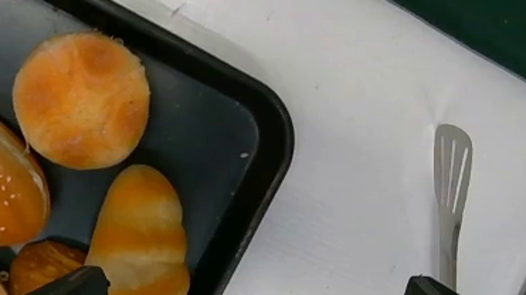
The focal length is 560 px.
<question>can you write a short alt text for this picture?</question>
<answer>a dark tray of golden bread sits on a white surface near a slotted metal spatula.</answer>
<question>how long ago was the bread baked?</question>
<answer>can't tell from the photo</answer>
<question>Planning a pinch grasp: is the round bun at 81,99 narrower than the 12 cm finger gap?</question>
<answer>yes</answer>
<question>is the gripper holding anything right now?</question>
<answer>no, it looks empty</answer>
